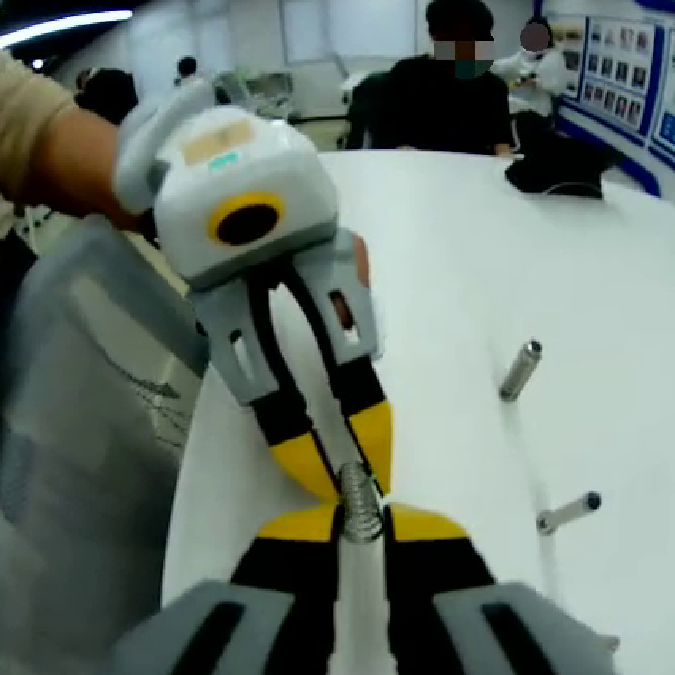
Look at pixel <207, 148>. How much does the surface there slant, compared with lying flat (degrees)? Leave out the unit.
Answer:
25
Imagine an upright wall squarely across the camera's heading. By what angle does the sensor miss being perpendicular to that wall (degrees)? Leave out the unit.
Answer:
41
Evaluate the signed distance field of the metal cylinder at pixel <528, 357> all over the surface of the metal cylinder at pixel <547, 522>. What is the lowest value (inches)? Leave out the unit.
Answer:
3.5
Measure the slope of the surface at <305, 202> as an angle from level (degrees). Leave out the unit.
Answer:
64
